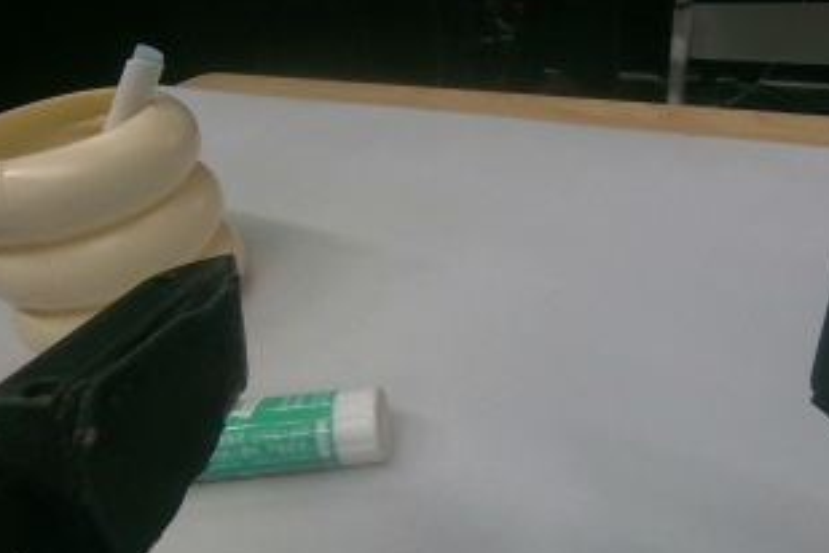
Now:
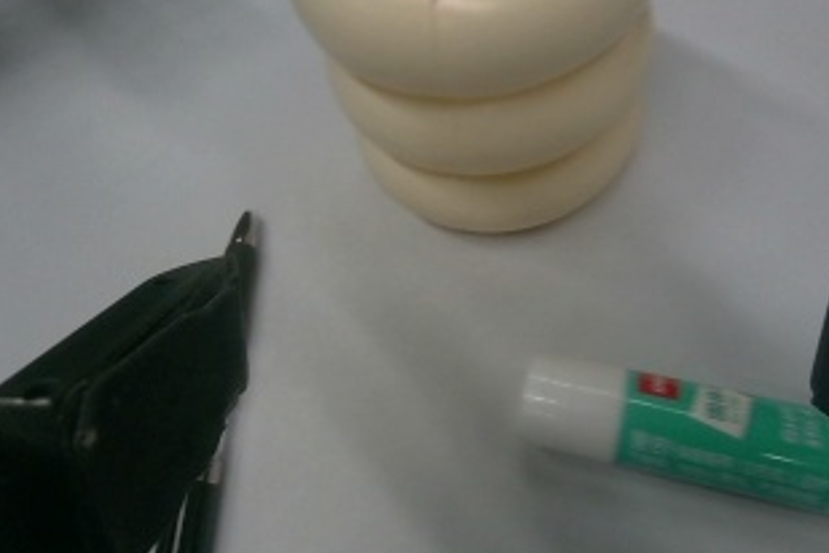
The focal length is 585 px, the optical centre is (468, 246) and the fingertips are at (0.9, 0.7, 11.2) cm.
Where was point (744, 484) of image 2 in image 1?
[258, 453]
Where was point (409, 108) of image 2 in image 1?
[14, 258]
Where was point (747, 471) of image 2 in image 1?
[255, 439]
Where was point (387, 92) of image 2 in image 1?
out of view
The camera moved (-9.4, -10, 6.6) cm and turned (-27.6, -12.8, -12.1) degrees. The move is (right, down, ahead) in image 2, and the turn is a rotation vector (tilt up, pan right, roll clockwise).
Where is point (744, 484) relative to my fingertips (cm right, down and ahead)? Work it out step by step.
Same point in image 1: (258, 453)
Lens distortion: small
Corrected for the turn = (258, 453) rotated by (27.6, 12.8, 12.1) degrees = (396, 129)
Disparity in y = 129 − 484 = -355 px
Pixels from centre = 129 − 246 = -117 px
Depth = (focal length × move down − pixels from centre × move ahead) ÷ disparity = (585 × (-10) − (-117) × 6.6) ÷ (-355) = (-5850 − (-772.2)) ÷ (-355) = -5077.8 ÷ (-355) = 14.3 cm
Right of the camera = (x − centre x) × depth ÷ focal length = (744 − 468) × 14.3 ÷ 585 = 6.7 cm
Down from the camera = (y − centre y) × depth ÷ focal length = (484 − 246) × 14.3 ÷ 585 = 5.8 cm
Offset = (right, down, depth) − fingertips = (6.7, 5.8, 14.3) − (0.9, 0.7, 11.2) = (5.8, 5.1, 3.1) cm
Would the fingertips close on that exact spot? no
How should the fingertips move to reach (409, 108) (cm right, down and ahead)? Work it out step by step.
Same point in image 1: (14, 258)
Lens distortion: small
Corrected for the turn = (14, 258) rotated by (27.6, 12.8, 12.1) degrees = (185, -112)
Disparity in x = 185 − 409 = -224 px
Pixels from centre = 185 − 468 = -283 px
Depth = (focal length × move right − pixels from centre × move ahead) ÷ disparity = (585 × (-9.4) − (-283) × 6.6) ÷ (-224) = (-5499 − (-1867.8)) ÷ (-224) = -3631.2 ÷ (-224) = 16.2 cm
Right of the camera = (x − centre x) × depth ÷ focal length = (409 − 468) × 16.2 ÷ 585 = -1.6 cm
Down from the camera = (y − centre y) × depth ÷ focal length = (108 − 246) × 16.2 ÷ 585 = -3.8 cm
Offset = (right, down, depth) − fingertips = (-1.6, -3.8, 16.2) − (0.9, 0.7, 11.2) = (-2.5, -4.5, 5.0) cm
Would the fingertips close on that exact spot? no
